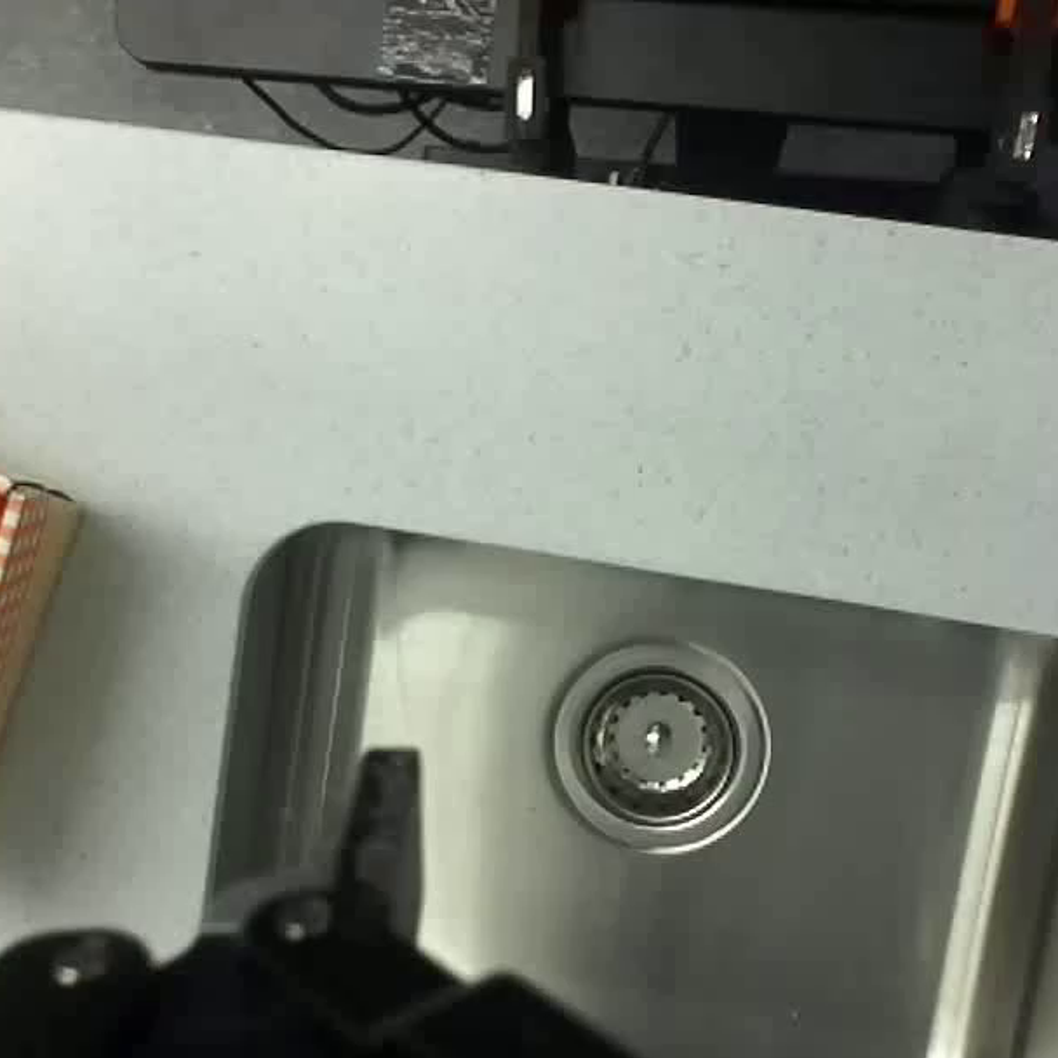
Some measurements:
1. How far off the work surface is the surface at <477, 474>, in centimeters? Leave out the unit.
0.0
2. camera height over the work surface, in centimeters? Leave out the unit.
53.8
